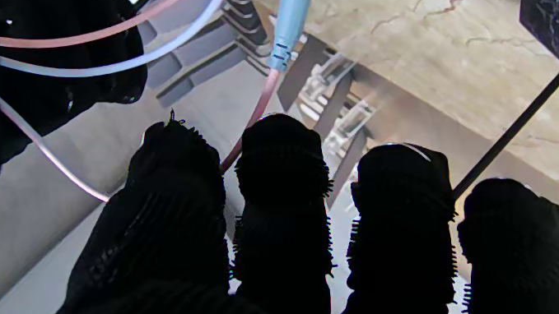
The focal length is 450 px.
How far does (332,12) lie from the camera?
0.548m

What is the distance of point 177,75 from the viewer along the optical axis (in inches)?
35.85

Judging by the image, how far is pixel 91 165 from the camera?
2.888ft

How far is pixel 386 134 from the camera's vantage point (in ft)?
1.962

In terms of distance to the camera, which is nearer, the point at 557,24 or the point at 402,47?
the point at 557,24

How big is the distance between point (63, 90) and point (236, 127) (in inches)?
24.08

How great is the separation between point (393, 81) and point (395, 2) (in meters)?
0.197

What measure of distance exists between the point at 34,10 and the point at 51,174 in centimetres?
86.0

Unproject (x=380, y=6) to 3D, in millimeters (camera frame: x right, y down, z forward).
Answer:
(97, -144, 422)

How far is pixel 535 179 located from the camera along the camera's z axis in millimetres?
452

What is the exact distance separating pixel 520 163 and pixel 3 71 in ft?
1.538

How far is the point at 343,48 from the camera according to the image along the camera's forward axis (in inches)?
24.83

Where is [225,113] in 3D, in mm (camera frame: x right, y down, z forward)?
(-96, -79, 792)

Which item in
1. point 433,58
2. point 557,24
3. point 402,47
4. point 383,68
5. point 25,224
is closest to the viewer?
point 557,24

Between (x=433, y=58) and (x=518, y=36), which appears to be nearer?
(x=518, y=36)

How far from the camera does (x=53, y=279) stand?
76.1cm

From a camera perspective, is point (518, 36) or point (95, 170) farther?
point (95, 170)

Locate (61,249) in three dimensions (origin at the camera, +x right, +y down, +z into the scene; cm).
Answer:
(-37.7, 15.9, 78.8)

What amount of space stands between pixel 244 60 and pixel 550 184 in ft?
1.835

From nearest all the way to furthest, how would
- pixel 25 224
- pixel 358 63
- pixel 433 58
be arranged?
pixel 433 58 → pixel 358 63 → pixel 25 224

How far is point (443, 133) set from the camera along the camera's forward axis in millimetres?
537

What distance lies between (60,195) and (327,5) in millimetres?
628

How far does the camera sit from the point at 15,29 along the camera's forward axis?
5.22 inches
